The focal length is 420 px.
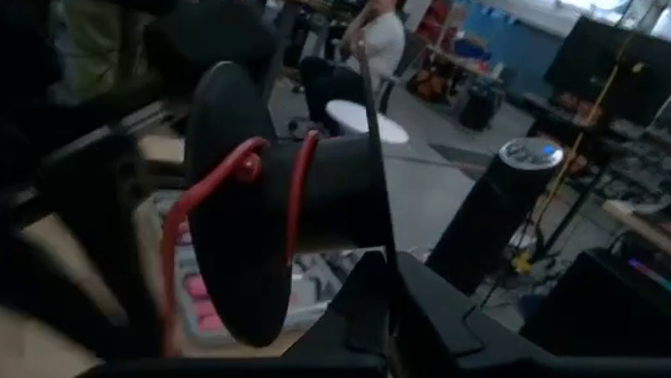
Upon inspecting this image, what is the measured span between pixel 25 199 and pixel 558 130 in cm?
265.3

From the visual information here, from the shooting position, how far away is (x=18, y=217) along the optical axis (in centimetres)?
13.2

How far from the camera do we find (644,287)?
1.676 meters

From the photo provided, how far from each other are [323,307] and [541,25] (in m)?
5.398

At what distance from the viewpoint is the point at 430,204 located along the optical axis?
3.084 m

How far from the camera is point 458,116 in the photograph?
5.402 meters

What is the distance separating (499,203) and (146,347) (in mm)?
865

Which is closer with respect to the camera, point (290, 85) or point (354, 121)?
point (354, 121)

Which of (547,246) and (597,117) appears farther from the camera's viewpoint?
(547,246)

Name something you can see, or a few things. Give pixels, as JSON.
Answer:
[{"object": "black spool", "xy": [377, 227]}]

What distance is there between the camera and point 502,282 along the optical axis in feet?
7.610

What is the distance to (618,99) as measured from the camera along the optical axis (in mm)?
2117

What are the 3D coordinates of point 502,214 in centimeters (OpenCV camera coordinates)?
(36.6, 5.7, 90.5)

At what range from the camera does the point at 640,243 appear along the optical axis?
6.723 feet

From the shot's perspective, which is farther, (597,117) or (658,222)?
(597,117)

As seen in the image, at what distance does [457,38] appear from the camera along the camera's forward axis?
5247 mm

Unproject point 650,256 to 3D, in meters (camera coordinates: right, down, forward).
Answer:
(1.564, 0.334, 2.012)

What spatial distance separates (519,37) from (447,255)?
4851 mm
